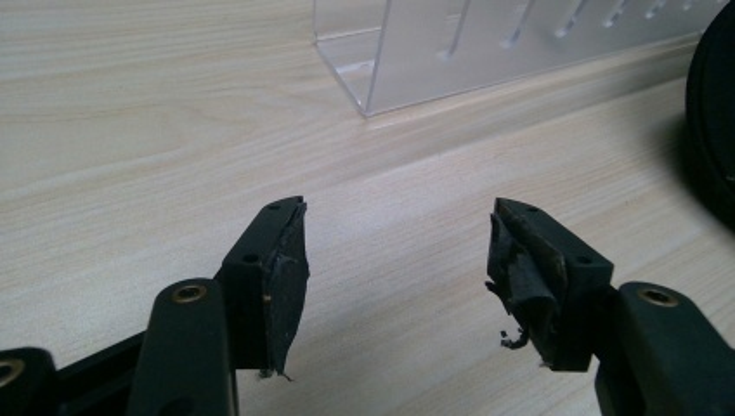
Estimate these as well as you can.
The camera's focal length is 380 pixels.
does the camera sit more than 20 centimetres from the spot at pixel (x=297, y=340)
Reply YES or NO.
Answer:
NO
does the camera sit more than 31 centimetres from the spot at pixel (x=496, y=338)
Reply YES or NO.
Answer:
NO
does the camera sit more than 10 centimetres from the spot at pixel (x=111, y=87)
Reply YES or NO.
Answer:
YES
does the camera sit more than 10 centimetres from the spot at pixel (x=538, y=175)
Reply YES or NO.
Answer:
YES
